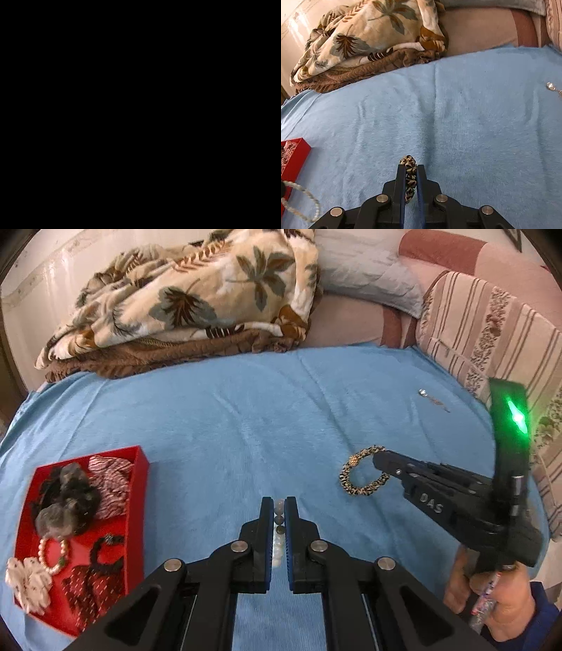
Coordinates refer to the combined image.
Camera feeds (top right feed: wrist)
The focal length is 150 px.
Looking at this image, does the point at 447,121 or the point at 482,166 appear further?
the point at 447,121

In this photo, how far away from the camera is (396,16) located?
0.358m

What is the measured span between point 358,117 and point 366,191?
6.89 inches

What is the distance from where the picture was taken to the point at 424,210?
6.8 cm

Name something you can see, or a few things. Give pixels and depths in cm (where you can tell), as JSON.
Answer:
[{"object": "chain", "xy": [561, 95]}, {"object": "leopard-print scrunchie", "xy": [410, 175], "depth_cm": 11.5}]

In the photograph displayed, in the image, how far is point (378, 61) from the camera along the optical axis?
1.446 ft

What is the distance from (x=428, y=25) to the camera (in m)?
0.363

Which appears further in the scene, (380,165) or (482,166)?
(380,165)

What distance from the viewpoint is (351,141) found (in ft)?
0.812

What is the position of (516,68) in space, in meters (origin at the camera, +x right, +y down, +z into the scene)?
(0.224, -0.113, 0.285)

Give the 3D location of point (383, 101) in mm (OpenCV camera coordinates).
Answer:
(-84, -30, 317)

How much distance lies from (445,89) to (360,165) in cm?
20.5

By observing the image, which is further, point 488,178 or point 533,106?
point 533,106

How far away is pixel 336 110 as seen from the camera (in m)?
0.362

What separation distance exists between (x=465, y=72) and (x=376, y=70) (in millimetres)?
291

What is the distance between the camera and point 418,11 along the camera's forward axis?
357mm

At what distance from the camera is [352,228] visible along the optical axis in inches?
2.11

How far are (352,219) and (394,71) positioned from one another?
426mm
